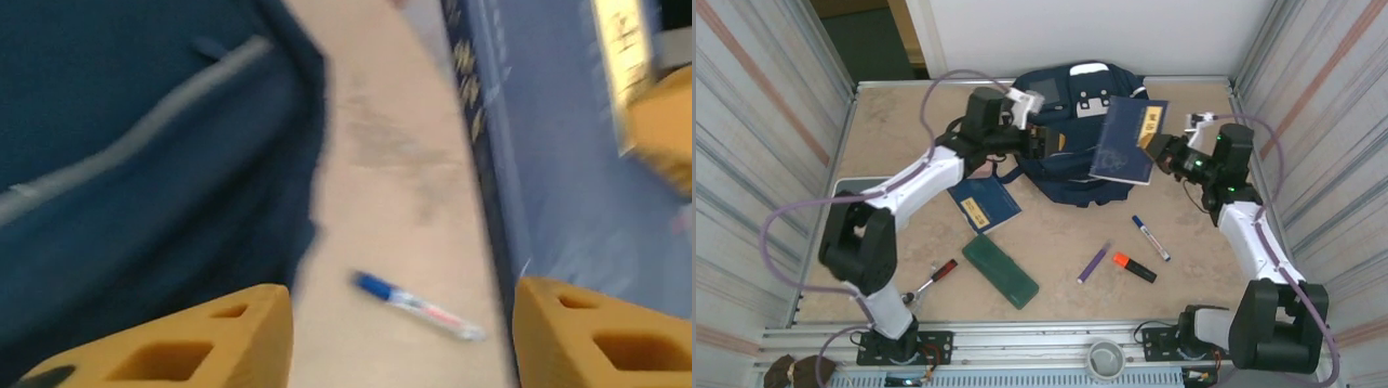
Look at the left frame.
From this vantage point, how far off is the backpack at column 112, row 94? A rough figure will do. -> Roughly 258 millimeters from the viewpoint.
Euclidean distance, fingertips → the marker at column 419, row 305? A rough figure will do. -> It's 362 millimeters.
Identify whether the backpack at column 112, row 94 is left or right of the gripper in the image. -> Hmm, left.
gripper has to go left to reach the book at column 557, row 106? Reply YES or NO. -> NO.
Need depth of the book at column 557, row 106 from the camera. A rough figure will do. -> About 145 millimeters.
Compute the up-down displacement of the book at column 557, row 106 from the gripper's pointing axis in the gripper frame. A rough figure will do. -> 11 millimeters up in the tool frame.
